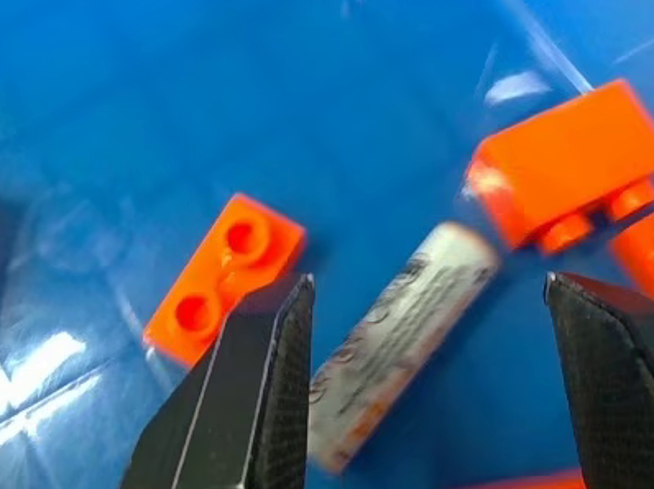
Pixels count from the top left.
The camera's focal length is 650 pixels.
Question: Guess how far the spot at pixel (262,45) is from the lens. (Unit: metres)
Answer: 0.162 m.

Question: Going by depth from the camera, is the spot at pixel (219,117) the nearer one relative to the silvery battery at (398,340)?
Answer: No.

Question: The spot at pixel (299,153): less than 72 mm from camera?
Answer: No.

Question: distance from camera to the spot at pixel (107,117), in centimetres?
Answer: 15.5 cm.

